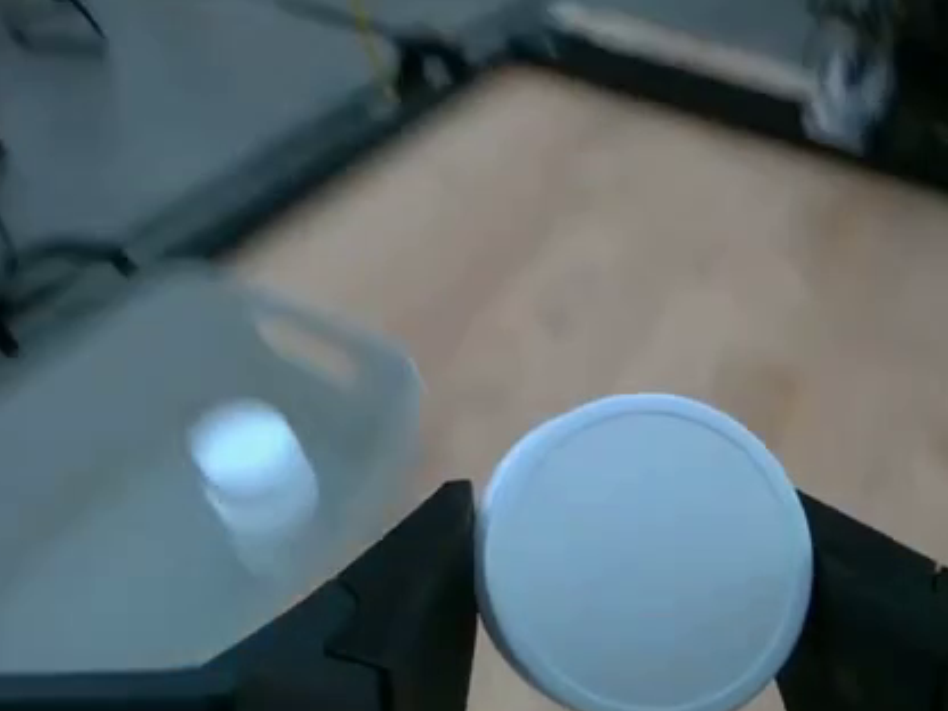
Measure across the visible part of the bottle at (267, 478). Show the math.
Real size ≈ 3.9 cm
Edge pixels: (212, 509), (306, 457)
Size in pixels = √((306 - 212)² + (509 - 457)²) = 107 px
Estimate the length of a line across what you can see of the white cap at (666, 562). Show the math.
Real size ≈ 3.7 cm
Edge pixels: (477, 562), (810, 562)
Size in pixels = 810 - 477 = 333 px
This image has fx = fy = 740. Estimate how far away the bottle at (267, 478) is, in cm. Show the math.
Depth = focal length × real size / size in pixels = 740 × 3.9 / 107 = 27.0 cm
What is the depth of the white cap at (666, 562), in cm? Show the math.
Depth = focal length × real size / size in pixels = 740 × 3.7 / 333 = 8.2 cm
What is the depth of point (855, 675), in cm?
7.4
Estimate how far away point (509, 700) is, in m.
0.300
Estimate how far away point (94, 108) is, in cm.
247.8
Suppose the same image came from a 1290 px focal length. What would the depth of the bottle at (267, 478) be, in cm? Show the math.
Depth = focal length × real size / size in pixels = 1290 × 3.9 / 107 = 47.0 cm
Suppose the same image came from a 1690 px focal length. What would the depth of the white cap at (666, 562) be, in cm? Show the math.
Depth = focal length × real size / size in pixels = 1690 × 3.7 / 333 = 18.8 cm
